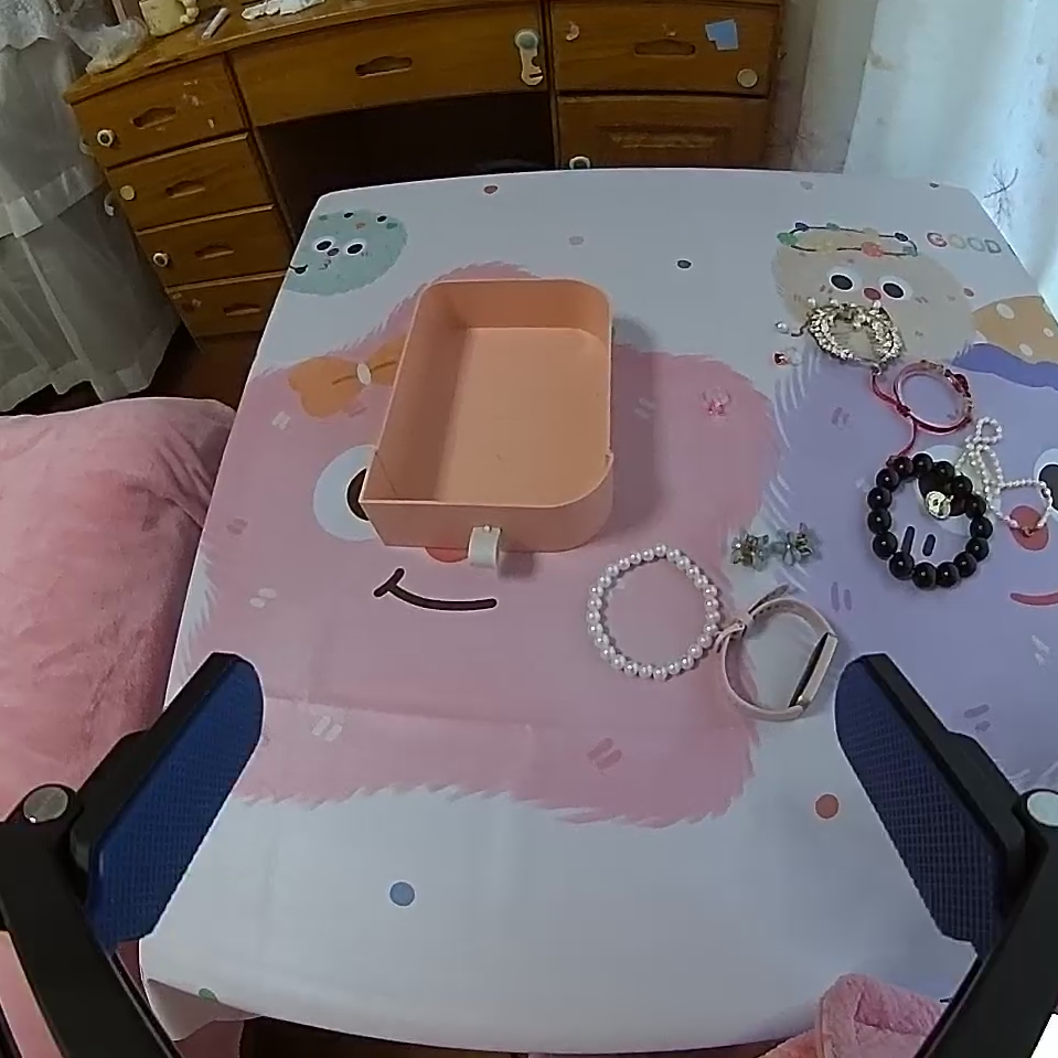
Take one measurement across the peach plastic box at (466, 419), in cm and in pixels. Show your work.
True size ≈ 13.9 cm
Edges: (385, 419), (610, 419)
Apparent size = 610 - 385 = 225 px
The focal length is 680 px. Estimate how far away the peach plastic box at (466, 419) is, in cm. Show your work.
Depth = focal length · true size / apparent size = 680 · 13.9 / 225 = 42.0 cm
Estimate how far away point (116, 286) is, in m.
1.17
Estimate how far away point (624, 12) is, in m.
0.80
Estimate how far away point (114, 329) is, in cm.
119.8
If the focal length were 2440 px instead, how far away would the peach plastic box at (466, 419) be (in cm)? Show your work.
Depth = focal length · true size / apparent size = 2440 · 13.9 / 225 = 150.7 cm
